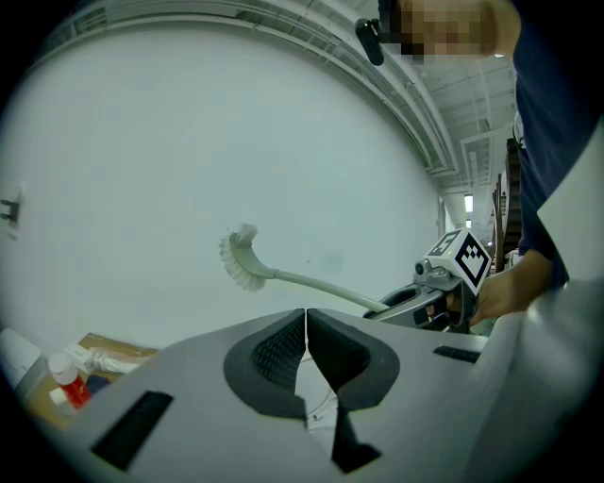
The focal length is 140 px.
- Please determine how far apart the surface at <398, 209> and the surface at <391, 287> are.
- 650 mm.
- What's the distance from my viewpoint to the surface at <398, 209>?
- 1078 mm.
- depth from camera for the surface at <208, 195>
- 424 mm.
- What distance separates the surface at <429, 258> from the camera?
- 168 mm.
